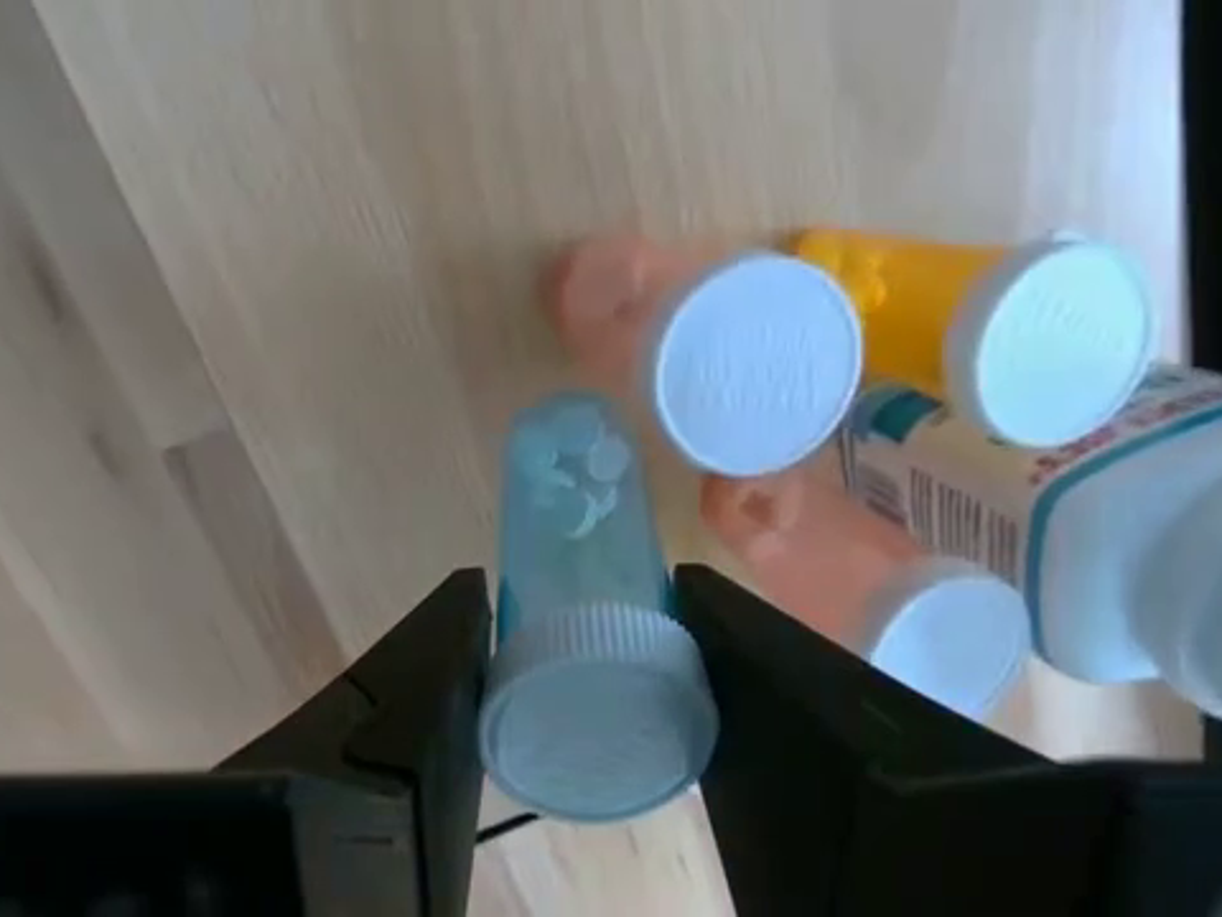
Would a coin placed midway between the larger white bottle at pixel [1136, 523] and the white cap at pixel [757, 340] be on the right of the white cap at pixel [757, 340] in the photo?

yes

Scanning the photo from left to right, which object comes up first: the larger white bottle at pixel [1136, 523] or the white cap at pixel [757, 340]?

the white cap

